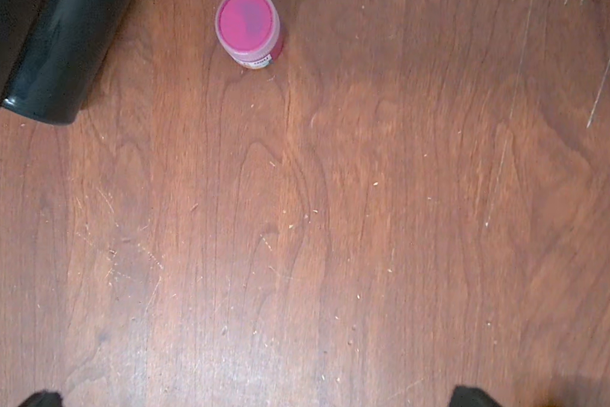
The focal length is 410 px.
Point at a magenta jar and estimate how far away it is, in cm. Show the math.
Pixel: (248, 26)
Endpoints: (217, 36), (279, 21)
Size in pixels = sqrt((279 - 217)^2 + (36 - 21)^2) = 64 px
True size ≈ 3.3 cm
Depth = focal length * true size / size in pixels = 410 * 3.3 / 64 = 21.1 cm
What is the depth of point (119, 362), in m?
0.271
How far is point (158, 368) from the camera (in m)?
0.267
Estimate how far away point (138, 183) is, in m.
0.262
